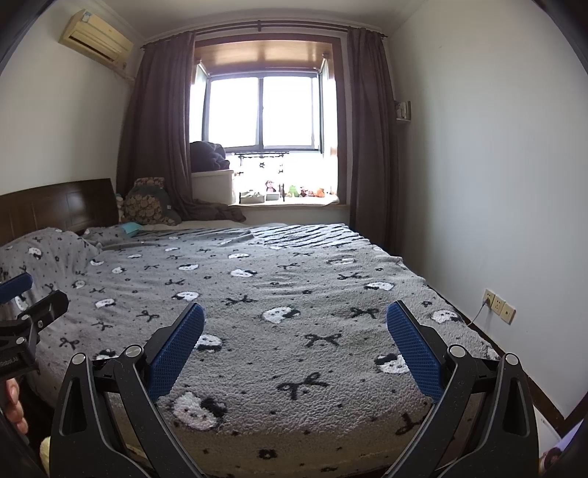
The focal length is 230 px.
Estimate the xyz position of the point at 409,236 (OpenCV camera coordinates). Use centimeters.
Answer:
(100.0, -4.6, 176.5)

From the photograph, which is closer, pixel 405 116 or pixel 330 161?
pixel 405 116

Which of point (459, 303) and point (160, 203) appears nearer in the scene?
point (459, 303)

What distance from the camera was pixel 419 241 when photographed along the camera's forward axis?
64.06 inches

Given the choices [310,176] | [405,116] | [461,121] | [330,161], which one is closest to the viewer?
[461,121]

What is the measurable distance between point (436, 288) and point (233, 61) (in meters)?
3.181

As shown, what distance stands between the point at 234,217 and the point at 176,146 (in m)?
0.863

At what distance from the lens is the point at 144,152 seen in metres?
1.677

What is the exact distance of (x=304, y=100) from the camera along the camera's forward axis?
246.6 cm

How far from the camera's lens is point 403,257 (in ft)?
6.108

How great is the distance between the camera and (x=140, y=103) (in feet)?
5.089

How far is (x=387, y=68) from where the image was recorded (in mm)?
1655

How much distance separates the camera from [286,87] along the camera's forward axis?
239.7 centimetres

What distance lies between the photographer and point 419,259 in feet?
5.354

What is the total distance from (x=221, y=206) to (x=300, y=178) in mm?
1058

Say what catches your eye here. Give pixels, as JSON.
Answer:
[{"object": "bed", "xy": [294, 279]}, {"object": "power socket", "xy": [498, 305]}]

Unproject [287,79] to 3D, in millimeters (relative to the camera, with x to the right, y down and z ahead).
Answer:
(-66, -2079, 2371)

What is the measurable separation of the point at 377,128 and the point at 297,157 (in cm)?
110.3
